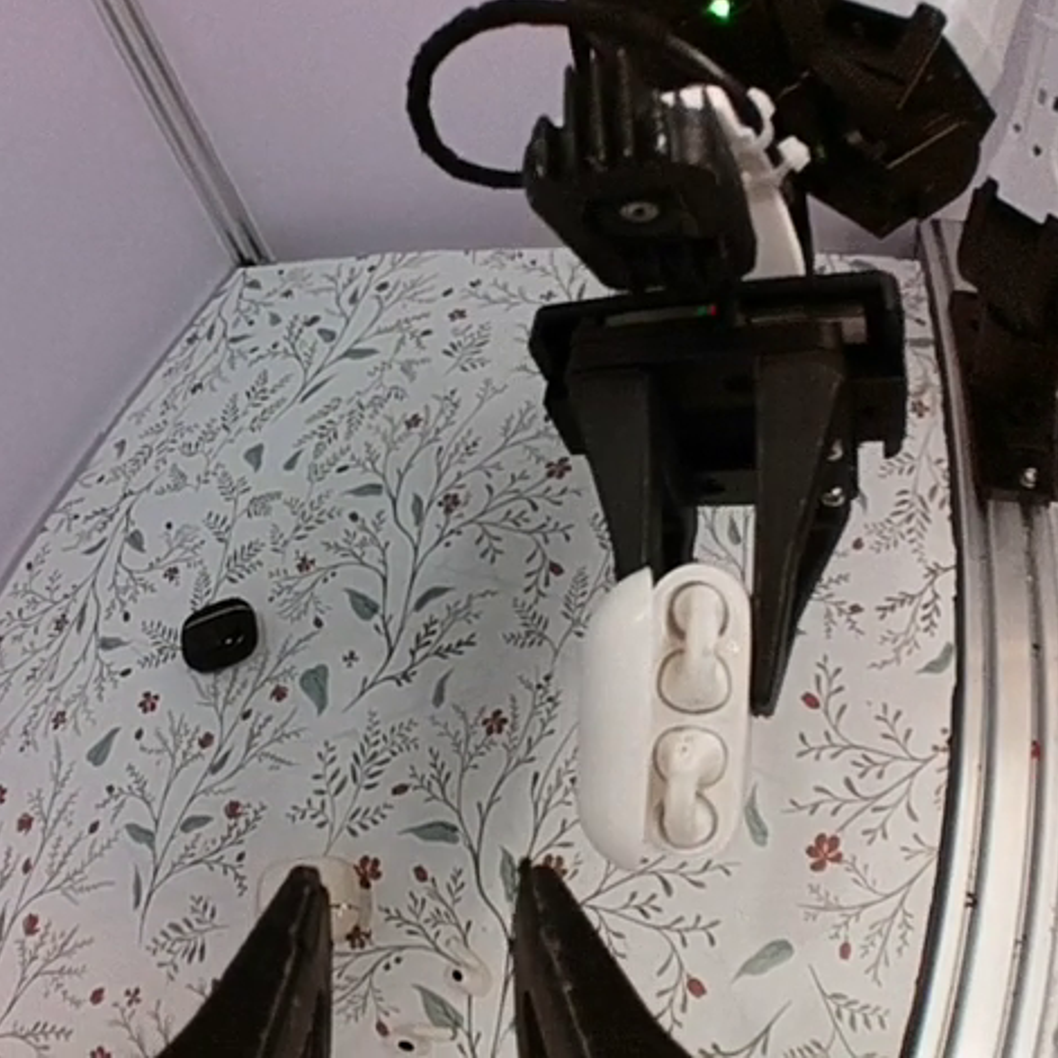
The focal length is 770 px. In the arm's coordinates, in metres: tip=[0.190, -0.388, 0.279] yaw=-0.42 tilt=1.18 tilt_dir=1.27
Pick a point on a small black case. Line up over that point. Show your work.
Small black case: at (219, 631)
Where the gripper would land: (591, 1006)
Gap right in the image: about -0.208 m
Gap up in the image: about 0.229 m
Image right, in the arm's axes = (cos(yaw), sin(yaw)) = (cos(-0.42), sin(-0.42)) = (0.913, -0.408)
Image up, in the arm's axes = (-sin(yaw), cos(yaw)) = (0.408, 0.913)
Move = gap right * image right + gap up * image up = -0.208 * (0.913, -0.408) + 0.229 * (0.408, 0.913) = (-0.096, 0.294) m
Goal = tip + move = (0.190, -0.388) + (-0.096, 0.294) = (0.094, -0.094) m
Distance to move = sqrt((-0.096)^2 + 0.294^2) = 0.309 m
Lined up to begin with (within 0.02 m)? 0.309 >= 0.02, so no
